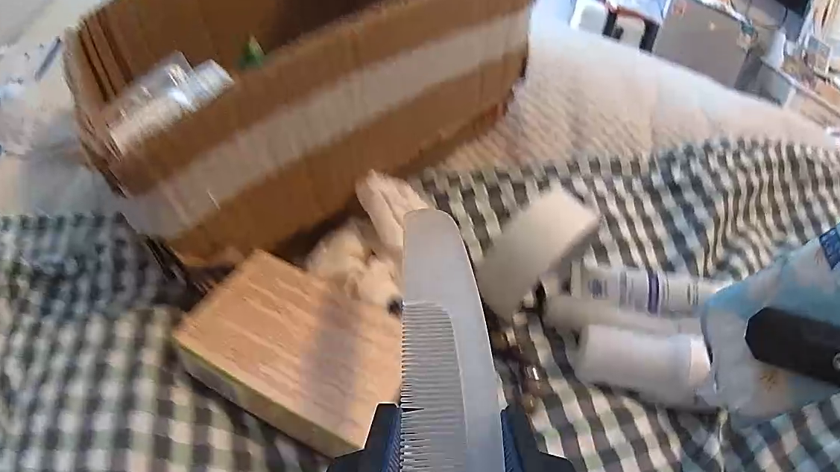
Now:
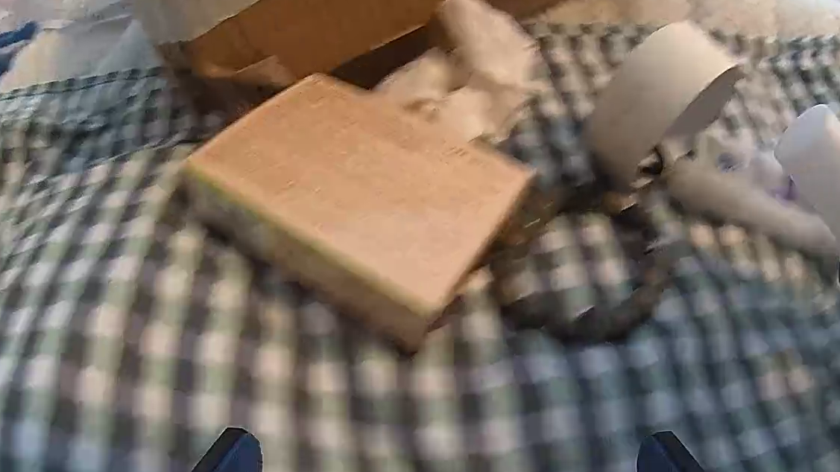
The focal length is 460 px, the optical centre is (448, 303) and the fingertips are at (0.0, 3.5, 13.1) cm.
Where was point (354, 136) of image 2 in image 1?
[299, 318]
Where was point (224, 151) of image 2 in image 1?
[203, 331]
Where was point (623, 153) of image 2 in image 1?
[504, 301]
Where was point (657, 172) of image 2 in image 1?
[535, 307]
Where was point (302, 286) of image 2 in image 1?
[270, 425]
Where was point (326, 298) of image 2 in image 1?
[288, 436]
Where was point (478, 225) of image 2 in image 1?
[394, 384]
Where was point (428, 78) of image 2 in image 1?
[348, 249]
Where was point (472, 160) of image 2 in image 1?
[387, 332]
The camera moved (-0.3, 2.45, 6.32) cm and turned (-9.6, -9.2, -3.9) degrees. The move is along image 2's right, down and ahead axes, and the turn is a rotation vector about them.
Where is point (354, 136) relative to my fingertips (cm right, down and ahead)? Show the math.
Match in image 1: (299, 318)
Lens distortion: too large to triangulate
Estimated depth ≈ 14.9 cm
Right of the camera ≈ -3.2 cm
Down from the camera ≈ -5.8 cm
Offset = (right, down, depth) - fingertips = (-3.2, -5.8, 14.9) - (0.0, 3.5, 13.1) = (-3.2, -9.3, 1.8) cm
Between the fingers? no
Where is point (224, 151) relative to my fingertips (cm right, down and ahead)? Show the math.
Match in image 1: (203, 331)
Lens distortion: too large to triangulate
Estimated depth ≈ 13.6 cm
Right of the camera ≈ -7.5 cm
Down from the camera ≈ -5.1 cm
Offset = (right, down, depth) - fingertips = (-7.5, -5.1, 13.6) - (0.0, 3.5, 13.1) = (-7.5, -8.6, 0.5) cm
Between the fingers? no
